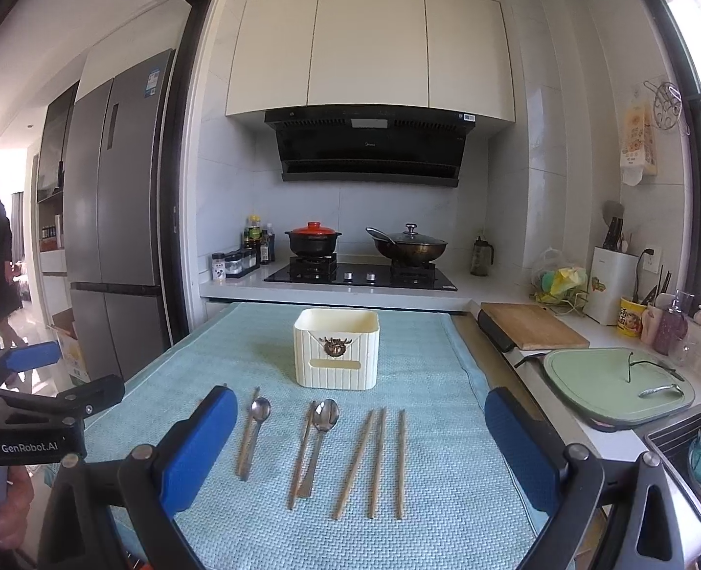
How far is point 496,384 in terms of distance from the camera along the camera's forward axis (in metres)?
0.563

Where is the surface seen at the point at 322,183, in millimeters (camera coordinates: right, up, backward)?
(-146, 528, -1497)

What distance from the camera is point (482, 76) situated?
95.3cm

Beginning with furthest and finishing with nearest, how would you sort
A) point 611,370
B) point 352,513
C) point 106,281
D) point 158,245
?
point 106,281, point 158,245, point 611,370, point 352,513

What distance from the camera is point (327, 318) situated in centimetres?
64.8

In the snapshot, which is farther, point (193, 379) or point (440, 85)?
point (440, 85)

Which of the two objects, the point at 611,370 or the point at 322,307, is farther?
the point at 322,307

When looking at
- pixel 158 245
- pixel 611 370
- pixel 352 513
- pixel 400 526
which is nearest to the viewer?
pixel 400 526

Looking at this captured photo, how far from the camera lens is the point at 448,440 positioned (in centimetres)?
41.3

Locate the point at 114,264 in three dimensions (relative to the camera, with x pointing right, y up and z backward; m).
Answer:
(-1.070, 0.104, -1.050)

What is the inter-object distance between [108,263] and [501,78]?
192.2cm

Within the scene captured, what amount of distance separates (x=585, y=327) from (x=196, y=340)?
1138mm

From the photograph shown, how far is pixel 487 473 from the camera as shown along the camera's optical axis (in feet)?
1.095

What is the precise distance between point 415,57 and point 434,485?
1.385m

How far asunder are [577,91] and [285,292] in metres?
1.378

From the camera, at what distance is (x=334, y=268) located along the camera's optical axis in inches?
52.78

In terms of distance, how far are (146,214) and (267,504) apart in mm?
1130

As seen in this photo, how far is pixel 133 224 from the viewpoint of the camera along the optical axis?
992mm

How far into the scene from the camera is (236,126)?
3.995 ft

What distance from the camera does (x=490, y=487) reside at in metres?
0.307

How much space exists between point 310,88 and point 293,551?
1377 millimetres

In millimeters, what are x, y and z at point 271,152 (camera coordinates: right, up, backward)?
(-432, 722, -1484)

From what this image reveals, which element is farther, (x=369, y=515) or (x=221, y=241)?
(x=221, y=241)
